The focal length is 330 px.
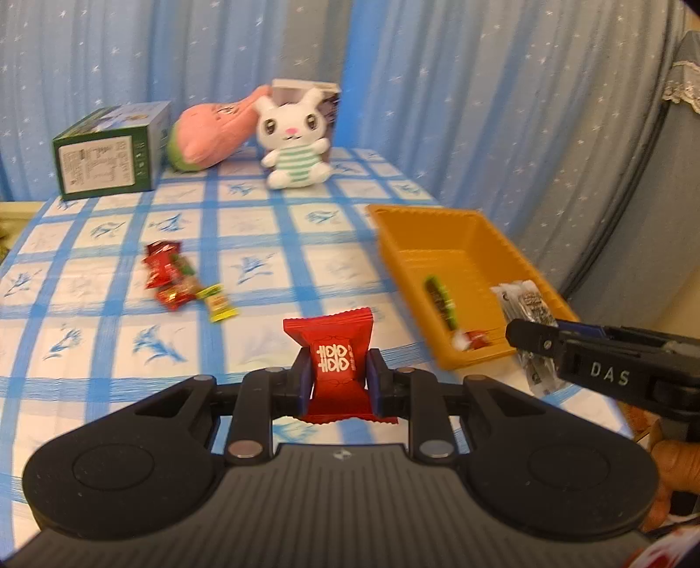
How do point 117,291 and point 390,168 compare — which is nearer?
point 117,291

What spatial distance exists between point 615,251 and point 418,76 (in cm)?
96.4

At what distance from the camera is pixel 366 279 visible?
17.32 inches

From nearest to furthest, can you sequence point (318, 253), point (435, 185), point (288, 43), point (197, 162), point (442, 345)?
point (442, 345)
point (318, 253)
point (197, 162)
point (288, 43)
point (435, 185)

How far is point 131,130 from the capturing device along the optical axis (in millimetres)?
438

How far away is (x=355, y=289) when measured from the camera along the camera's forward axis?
16.58 inches

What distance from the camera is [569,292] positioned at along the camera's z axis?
119.8 cm

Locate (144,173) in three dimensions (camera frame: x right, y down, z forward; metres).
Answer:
(-0.358, -0.188, 0.496)

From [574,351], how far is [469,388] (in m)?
0.088

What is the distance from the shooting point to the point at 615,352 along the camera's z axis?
10.6cm

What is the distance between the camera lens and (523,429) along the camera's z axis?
0.200 ft

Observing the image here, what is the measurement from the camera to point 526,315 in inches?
7.65

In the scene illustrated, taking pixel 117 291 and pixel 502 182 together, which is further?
pixel 502 182

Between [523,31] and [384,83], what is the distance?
18.52 inches

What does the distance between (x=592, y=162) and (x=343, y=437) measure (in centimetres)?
127.6

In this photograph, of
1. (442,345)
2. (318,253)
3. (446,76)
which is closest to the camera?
(442,345)

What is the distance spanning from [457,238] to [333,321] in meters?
0.425

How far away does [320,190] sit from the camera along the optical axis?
2.021 ft

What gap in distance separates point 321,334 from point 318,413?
0.038 metres

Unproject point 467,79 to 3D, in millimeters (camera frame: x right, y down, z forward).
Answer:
(349, -547, 743)

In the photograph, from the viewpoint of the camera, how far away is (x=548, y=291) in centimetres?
37.9

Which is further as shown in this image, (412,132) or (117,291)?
(412,132)

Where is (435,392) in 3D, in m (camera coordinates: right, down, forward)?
(0.027, 0.033, 0.087)
